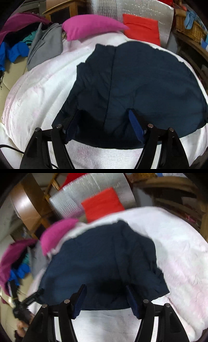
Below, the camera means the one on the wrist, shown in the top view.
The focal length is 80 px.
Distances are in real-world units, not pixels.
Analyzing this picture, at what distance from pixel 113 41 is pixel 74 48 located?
24.2cm

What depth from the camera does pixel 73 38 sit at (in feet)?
1.054

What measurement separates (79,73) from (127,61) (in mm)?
112

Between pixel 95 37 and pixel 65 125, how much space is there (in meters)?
0.503

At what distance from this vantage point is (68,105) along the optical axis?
12.4 cm

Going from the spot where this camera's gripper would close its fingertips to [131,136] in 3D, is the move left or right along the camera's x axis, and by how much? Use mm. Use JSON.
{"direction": "right", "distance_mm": 38}

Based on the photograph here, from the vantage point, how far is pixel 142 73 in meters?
0.144

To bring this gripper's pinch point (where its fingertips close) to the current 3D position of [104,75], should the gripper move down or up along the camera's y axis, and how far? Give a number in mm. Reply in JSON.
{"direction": "up", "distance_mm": 60}

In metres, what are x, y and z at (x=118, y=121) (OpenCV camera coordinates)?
(0.020, 0.044, 0.103)

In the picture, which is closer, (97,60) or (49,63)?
(97,60)

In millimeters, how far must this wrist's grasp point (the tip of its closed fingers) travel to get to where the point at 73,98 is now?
57

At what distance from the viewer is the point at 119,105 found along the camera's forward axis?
11.3 centimetres

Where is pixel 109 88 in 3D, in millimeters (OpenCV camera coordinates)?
(9, -1, 133)

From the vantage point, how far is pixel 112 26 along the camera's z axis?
36.8cm

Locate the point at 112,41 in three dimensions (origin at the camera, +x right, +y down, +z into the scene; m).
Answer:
(0.055, -0.294, 0.428)

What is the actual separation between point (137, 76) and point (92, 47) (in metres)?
0.399

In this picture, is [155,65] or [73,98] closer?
[73,98]

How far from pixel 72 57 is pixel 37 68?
22.0cm

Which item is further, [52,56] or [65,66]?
[52,56]

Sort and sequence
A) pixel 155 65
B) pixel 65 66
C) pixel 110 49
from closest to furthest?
pixel 155 65 < pixel 110 49 < pixel 65 66

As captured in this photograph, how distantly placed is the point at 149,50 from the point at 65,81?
0.290 m

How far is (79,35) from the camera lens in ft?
1.077

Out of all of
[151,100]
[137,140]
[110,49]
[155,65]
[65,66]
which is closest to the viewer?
[137,140]

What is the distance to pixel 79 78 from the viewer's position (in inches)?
6.37

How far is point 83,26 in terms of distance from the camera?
12.05 inches

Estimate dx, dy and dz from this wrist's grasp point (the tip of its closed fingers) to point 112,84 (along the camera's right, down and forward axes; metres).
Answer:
(0.014, -0.042, 0.004)

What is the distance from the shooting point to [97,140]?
0.308 ft
